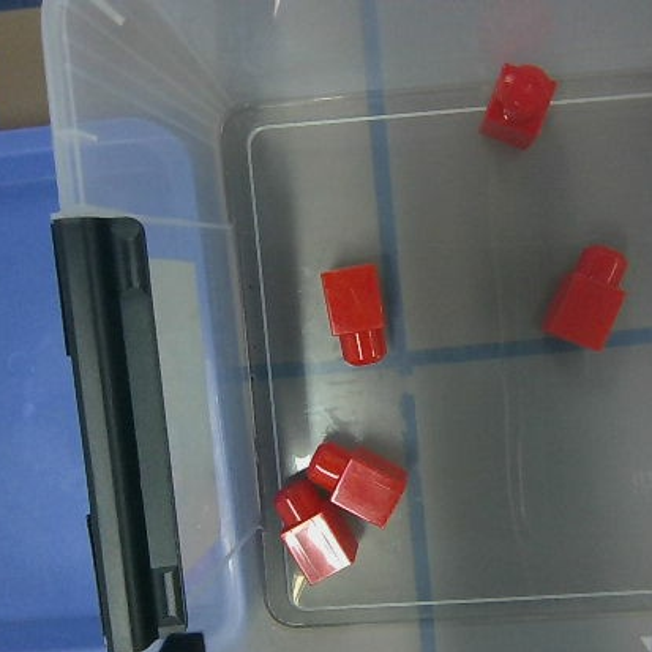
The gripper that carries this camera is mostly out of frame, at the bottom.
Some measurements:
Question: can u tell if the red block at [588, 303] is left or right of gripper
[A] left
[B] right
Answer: B

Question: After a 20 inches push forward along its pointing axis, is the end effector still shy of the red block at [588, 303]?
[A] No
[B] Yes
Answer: A

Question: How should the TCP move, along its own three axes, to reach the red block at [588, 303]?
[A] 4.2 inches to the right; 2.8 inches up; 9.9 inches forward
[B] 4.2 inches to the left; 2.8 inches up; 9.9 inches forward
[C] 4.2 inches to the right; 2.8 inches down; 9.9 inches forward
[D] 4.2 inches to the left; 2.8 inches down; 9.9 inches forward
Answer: A

